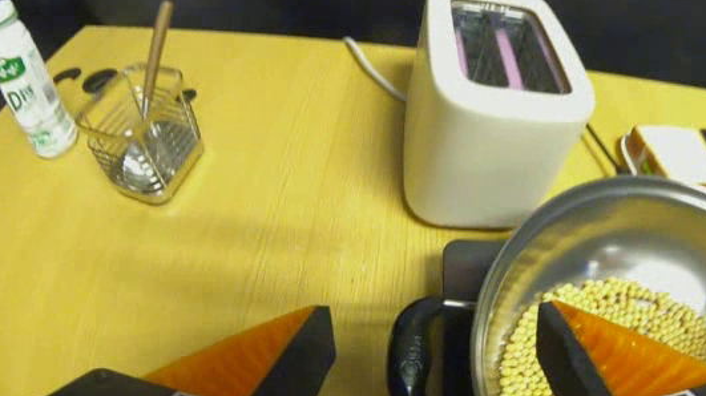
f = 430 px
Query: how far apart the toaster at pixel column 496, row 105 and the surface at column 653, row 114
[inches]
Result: 15.0 inches
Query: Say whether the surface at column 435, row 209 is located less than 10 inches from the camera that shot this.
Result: no
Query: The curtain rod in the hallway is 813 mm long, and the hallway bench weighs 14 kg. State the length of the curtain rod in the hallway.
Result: The curtain rod in the hallway is 813 mm long.
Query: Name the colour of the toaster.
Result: White
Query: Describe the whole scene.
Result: A light wooden table holds a white toaster, a small wire basket with a utensil in it, and a white bottle at the left edge. At the right, a metal pan contains many small, round, pale yellow pieces. Two orange and black gripper fingers reach in from the bottom.
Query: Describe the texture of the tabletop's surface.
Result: Fine wood grain
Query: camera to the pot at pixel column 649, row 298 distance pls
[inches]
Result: 9.6 inches
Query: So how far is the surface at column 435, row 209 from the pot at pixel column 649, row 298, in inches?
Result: 7.4 inches
